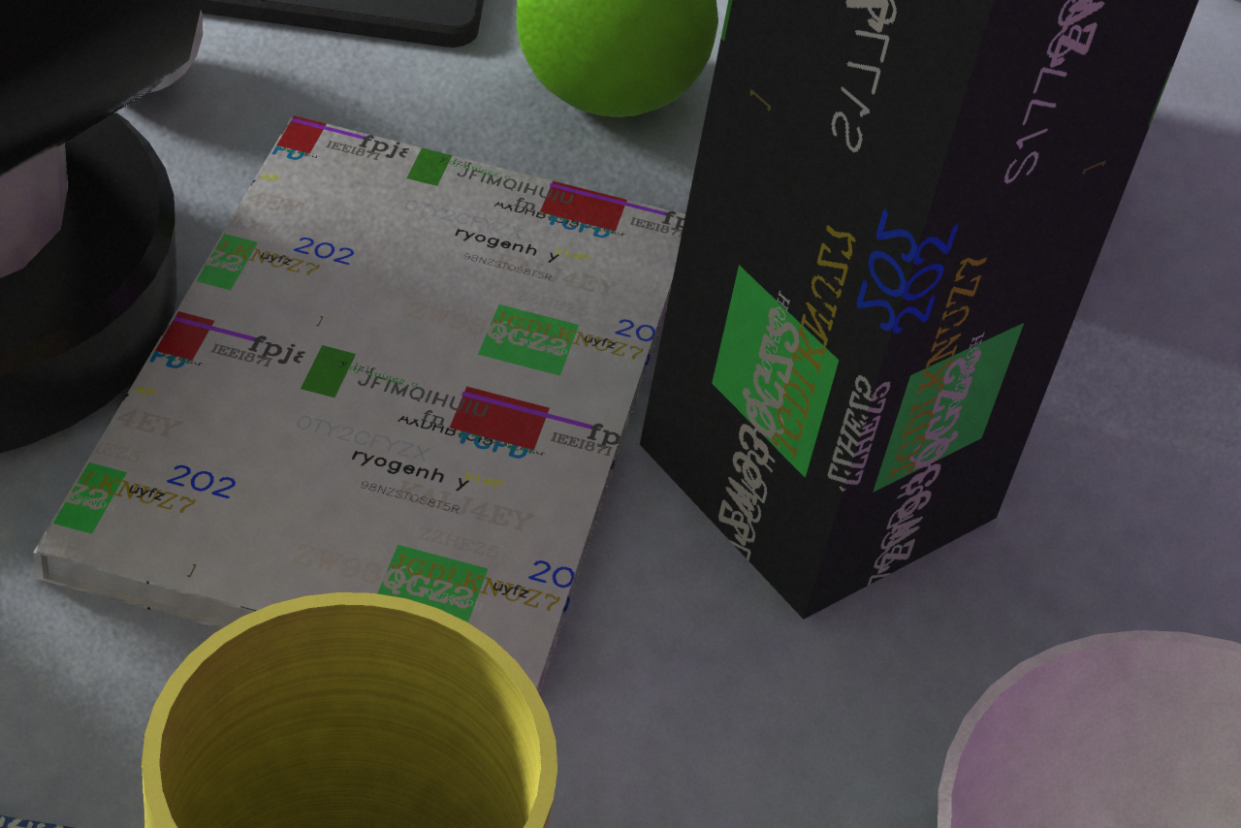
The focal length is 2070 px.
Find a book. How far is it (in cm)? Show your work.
Location: (380, 397)
Edges: (158, 341), (614, 465)
Apparent size = sqrt((614 - 158)^2 + (465 - 341)^2) = 473 px
True size: about 12.8 cm
Distance from the camera = focal length * true size / apparent size = 2070 * 12.8 / 473 = 56.0 cm
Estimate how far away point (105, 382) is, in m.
0.544
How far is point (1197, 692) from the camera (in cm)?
49.7
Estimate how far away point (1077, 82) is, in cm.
44.0
